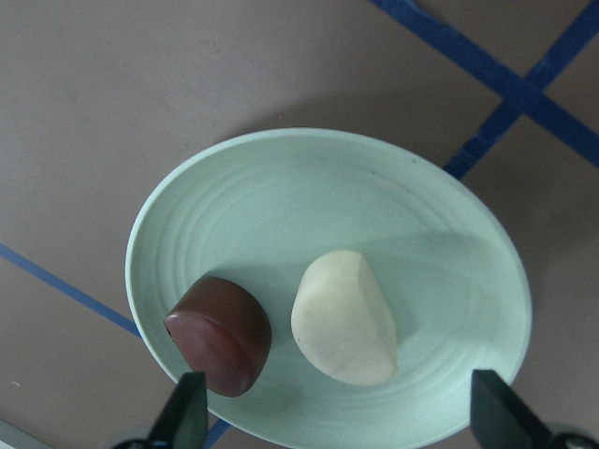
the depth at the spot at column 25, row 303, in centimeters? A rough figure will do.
Approximately 29 cm.
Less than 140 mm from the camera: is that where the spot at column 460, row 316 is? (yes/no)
no
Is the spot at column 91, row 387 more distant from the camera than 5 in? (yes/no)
yes
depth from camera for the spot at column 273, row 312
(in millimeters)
Roughly 246 mm.
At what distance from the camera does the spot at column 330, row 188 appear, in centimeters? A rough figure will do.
Somewhere near 20 cm.
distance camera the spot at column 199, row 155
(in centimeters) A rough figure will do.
About 18 cm.
